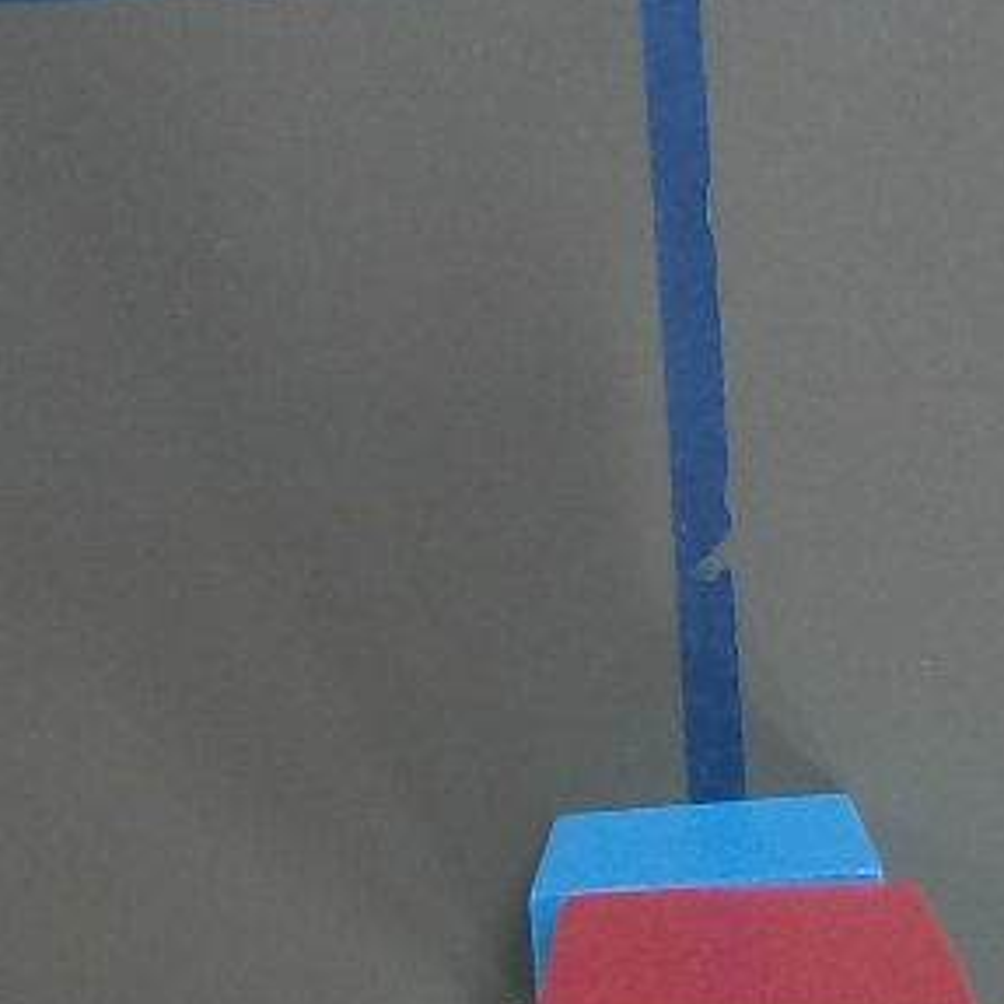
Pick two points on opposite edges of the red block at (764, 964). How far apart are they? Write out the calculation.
Real size ≈ 4.9 cm
Opposite edges: (549, 968), (955, 961)
Apparent size = √((955 − 549)² + (968 − 961)²) = 406 px
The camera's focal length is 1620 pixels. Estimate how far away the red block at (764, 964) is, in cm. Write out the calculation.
Distance from the camera = focal length × real size ÷ apparent size = 1620 × 4.9 ÷ 406 = 19.6 cm
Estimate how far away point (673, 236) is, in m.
0.269
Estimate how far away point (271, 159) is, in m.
0.268
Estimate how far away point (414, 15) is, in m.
0.266
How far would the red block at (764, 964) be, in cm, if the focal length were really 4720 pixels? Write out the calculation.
Distance from the camera = focal length × real size ÷ apparent size = 4720 × 4.9 ÷ 406 = 57.0 cm
